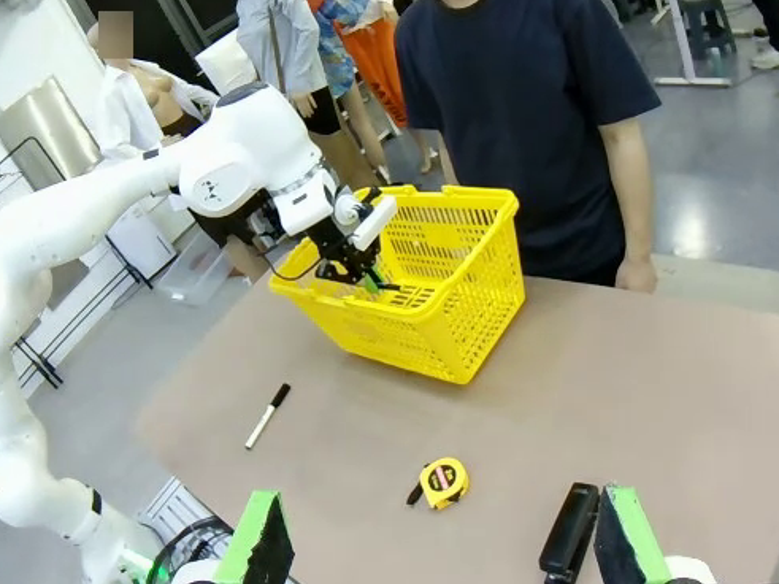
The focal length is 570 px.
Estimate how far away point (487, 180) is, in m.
1.022
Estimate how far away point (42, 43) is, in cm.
304.8
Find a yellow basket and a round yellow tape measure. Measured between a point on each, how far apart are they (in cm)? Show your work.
Yellow basket: pixel (429, 311), depth ≈ 68.8 cm
Round yellow tape measure: pixel (443, 483), depth ≈ 70.4 cm
Offset across the image ≈ 21.6 cm
Depth offset = 70.4 − 68.8 = 1.6 cm
Distance = √(offset across the image² + depth offset²) = √(21.6² + 1.6²) = 21.7 cm
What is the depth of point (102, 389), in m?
3.154
